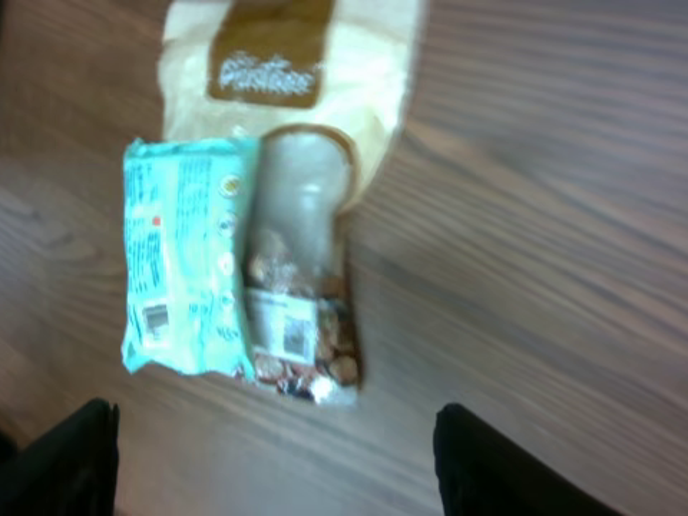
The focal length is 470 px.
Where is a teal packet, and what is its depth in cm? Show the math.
Position in the image: (188, 179)
Edges: (188, 373), (192, 143)
Apparent size = √((192 - 188)² + (373 - 143)²) = 230 px
True size ≈ 12.7 cm
Depth = focal length × true size / apparent size = 470 × 12.7 / 230 = 26.0 cm
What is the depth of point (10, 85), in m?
0.361
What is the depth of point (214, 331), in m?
0.243
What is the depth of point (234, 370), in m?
0.254
